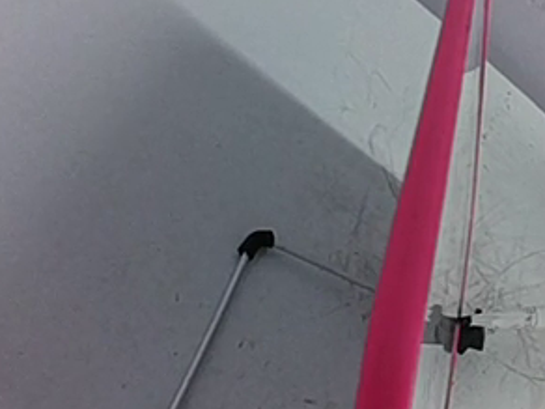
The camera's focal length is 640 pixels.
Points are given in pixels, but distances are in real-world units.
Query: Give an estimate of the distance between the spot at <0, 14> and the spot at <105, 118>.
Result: 121 mm
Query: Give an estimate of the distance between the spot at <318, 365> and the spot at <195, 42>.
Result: 271 mm
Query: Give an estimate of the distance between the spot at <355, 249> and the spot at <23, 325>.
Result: 227 mm
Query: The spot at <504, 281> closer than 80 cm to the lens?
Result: Yes
